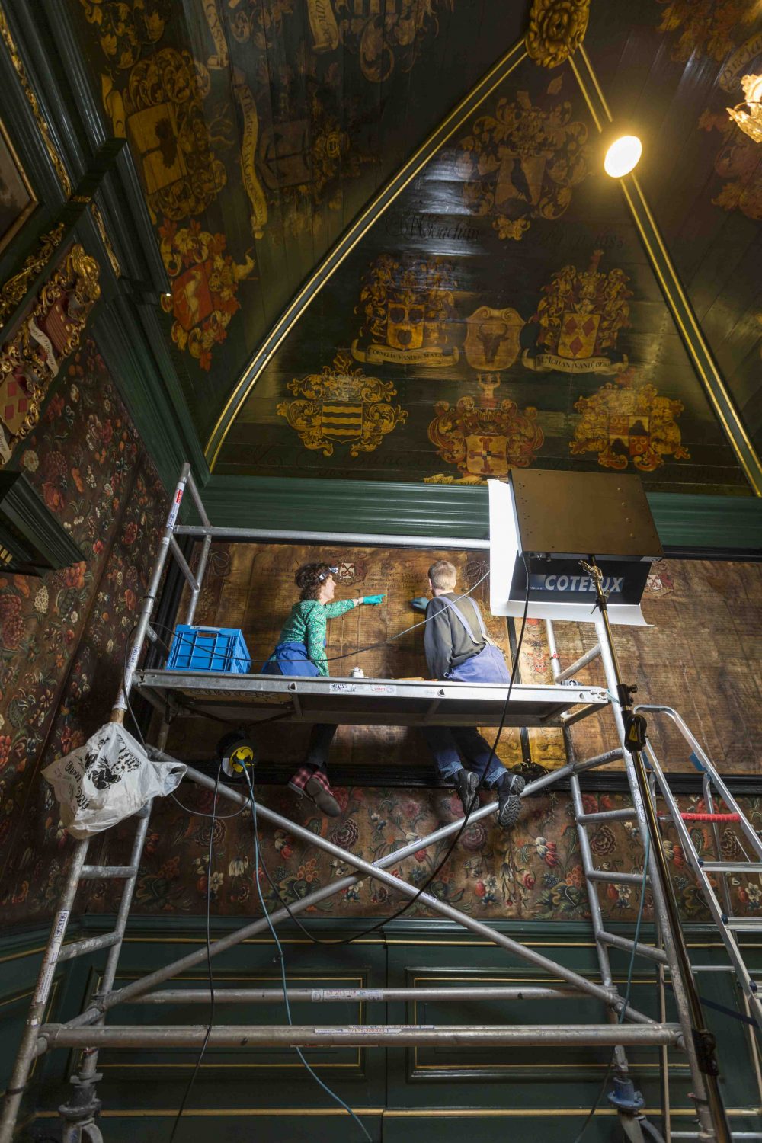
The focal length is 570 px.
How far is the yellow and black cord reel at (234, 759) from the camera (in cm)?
317.2
